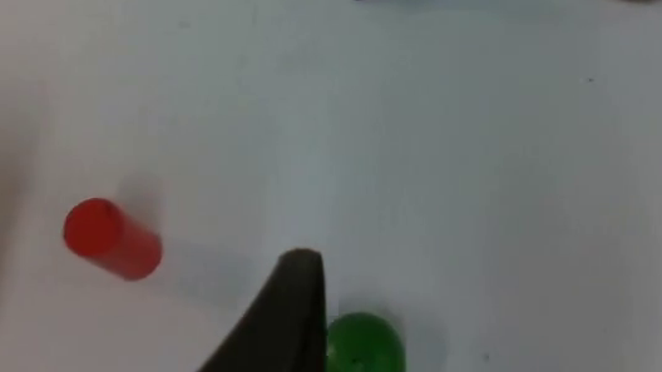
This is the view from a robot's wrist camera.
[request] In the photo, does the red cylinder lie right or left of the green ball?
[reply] Left.
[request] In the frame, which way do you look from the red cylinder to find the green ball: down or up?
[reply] Down.
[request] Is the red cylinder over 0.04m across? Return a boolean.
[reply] False
